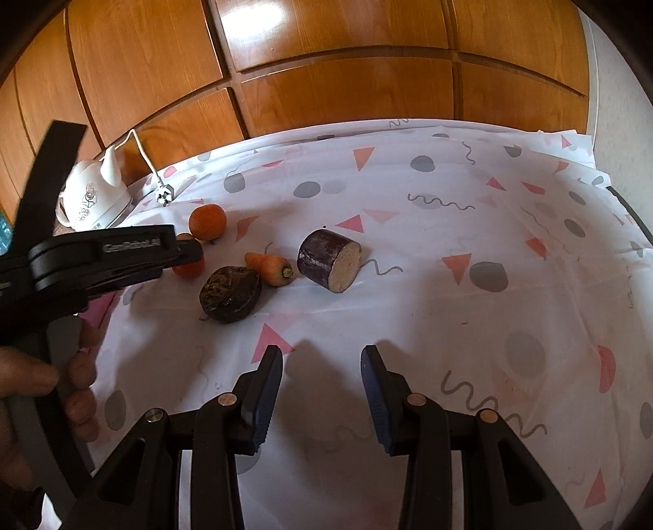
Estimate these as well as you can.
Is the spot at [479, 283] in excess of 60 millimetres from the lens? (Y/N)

Y.

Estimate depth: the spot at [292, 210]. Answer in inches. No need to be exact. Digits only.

10

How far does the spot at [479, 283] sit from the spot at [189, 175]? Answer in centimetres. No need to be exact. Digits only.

49

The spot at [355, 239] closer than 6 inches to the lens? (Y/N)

N.

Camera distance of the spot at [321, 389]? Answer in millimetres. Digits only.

120

